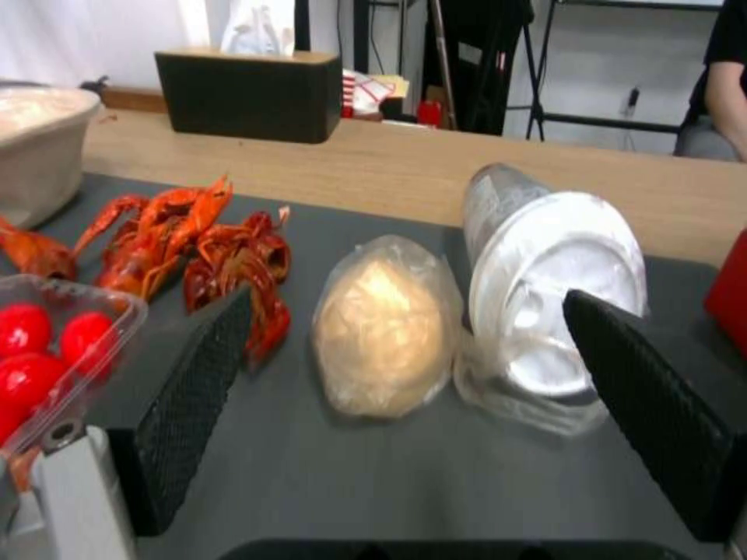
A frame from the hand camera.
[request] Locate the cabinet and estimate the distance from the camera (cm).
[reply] Can't see any cabinet.
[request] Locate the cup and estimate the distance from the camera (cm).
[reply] x=545, y=273, 18.3 centimeters
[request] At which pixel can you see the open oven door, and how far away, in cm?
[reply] Open oven door not found.
